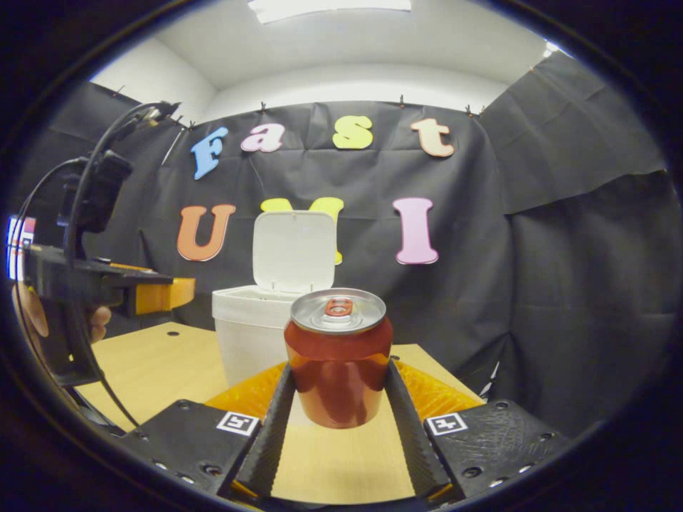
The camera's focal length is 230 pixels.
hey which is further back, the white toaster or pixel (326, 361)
This image doesn't seem to have a white toaster in it.
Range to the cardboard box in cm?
I don't see any cardboard box in this image.
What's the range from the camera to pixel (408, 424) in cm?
It's 6.6 centimetres away.
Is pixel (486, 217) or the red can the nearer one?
I'd say the red can.
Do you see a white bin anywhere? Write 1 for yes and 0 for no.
1
